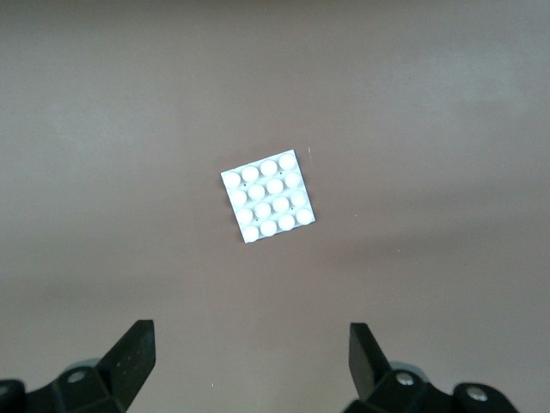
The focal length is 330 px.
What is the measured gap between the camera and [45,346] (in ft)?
1.99

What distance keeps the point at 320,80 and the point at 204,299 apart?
1.400 feet

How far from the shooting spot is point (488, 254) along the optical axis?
58.9 centimetres

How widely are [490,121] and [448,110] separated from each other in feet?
0.24

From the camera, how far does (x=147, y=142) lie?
21.58 inches

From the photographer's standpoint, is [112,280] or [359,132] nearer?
[359,132]

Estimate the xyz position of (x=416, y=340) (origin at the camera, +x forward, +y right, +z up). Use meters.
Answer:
(0.615, 0.259, -0.247)

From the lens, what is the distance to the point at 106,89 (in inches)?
20.95

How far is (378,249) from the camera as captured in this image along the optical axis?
1.923 ft

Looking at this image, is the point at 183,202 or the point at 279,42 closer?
the point at 279,42

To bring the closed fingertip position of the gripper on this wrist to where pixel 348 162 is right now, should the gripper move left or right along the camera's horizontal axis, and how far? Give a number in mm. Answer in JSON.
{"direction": "right", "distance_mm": 131}

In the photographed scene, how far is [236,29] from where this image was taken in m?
0.52

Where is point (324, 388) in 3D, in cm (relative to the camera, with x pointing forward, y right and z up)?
(63.0, 9.0, -34.4)

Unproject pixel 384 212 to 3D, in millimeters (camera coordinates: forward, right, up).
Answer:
(575, 186, -7)

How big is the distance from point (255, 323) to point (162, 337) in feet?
0.57

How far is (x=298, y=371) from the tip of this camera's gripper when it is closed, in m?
0.52

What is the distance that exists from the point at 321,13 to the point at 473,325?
60.9 centimetres

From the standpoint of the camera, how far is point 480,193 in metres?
0.57

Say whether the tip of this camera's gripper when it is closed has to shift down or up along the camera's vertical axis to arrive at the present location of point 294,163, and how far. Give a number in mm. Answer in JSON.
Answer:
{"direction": "up", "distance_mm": 133}

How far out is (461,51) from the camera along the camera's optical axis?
20.86 inches

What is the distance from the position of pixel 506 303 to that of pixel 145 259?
25.92 inches

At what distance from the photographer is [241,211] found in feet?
1.83

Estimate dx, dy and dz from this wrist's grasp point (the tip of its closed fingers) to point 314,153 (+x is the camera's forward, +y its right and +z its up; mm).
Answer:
(393, 72, 150)

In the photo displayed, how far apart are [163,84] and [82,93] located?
132 millimetres

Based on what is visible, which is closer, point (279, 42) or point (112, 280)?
point (279, 42)
